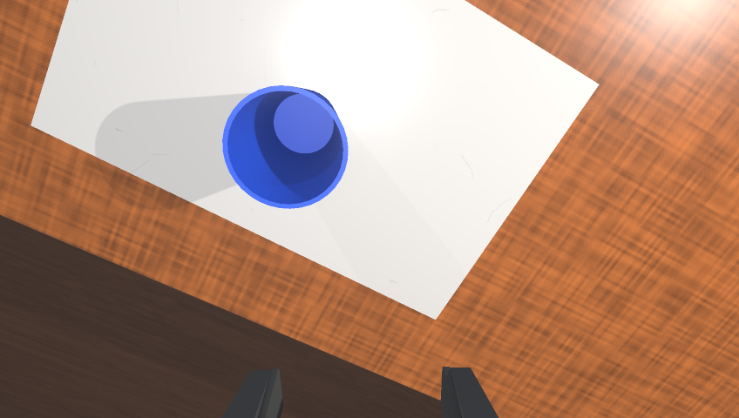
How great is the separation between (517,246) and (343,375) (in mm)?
958

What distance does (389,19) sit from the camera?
338 millimetres

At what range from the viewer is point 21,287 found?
1146 millimetres

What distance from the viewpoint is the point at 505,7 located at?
337mm

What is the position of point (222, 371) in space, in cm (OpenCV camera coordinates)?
(-38.7, 42.9, 123.6)

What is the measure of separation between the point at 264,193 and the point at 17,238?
111.2 centimetres

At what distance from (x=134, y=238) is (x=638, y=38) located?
0.426 metres

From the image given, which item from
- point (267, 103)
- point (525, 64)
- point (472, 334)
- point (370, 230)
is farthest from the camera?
point (472, 334)

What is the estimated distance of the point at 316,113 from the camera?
1.171 feet

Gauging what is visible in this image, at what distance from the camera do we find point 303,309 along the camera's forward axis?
421 mm

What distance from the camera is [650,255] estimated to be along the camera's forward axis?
1.331 feet

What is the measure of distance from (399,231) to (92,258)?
3.291 feet

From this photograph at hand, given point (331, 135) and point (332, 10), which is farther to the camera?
point (331, 135)

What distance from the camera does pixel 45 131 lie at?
1.193 feet

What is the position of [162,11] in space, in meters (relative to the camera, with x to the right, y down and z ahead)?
(-0.148, -0.141, 0.335)

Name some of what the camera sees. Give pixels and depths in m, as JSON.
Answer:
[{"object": "cup", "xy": [285, 146], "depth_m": 0.365}]

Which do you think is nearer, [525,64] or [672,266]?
[525,64]

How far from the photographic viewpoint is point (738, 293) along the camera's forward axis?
0.419 metres
